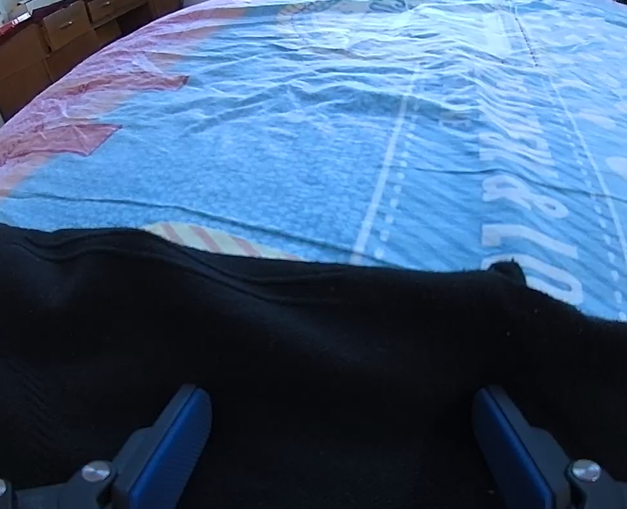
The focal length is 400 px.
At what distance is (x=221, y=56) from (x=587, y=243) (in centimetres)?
39.2

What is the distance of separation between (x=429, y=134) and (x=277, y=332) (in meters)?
0.169

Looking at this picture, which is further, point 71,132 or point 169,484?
point 71,132

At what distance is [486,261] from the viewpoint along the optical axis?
0.501ft

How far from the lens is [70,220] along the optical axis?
0.197m

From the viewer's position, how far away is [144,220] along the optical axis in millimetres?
189

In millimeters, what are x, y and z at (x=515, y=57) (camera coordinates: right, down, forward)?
(199, -204, 328)

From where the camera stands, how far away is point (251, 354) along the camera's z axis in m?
0.110

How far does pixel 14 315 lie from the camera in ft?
0.386

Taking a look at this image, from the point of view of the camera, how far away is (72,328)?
0.381ft

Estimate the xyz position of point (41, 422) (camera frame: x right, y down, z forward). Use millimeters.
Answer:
(-91, 52, 100)

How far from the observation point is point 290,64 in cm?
34.5

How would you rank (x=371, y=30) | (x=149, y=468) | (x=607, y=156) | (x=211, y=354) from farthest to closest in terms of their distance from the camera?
1. (x=371, y=30)
2. (x=607, y=156)
3. (x=211, y=354)
4. (x=149, y=468)

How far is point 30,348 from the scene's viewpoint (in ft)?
0.372

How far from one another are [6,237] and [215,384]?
12.6cm

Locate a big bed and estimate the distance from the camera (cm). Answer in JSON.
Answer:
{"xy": [415, 116], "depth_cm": 24.3}

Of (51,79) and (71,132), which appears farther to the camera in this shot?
(51,79)

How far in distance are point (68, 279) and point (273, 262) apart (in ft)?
0.251
